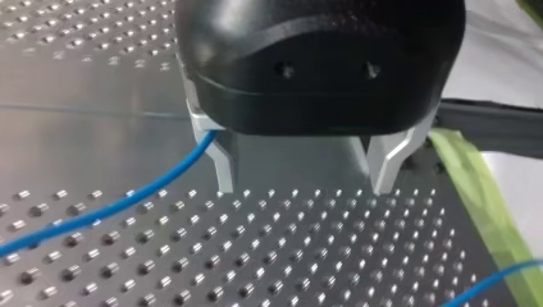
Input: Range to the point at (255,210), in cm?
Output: 28.2 cm, roughly.
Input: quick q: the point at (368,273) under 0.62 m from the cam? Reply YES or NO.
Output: YES
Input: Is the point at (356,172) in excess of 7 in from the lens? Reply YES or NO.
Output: YES
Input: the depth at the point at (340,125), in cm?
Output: 9.3 cm, roughly.
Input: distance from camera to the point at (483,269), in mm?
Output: Depth: 323 mm.
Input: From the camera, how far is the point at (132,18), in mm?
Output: Looks like 352 mm.
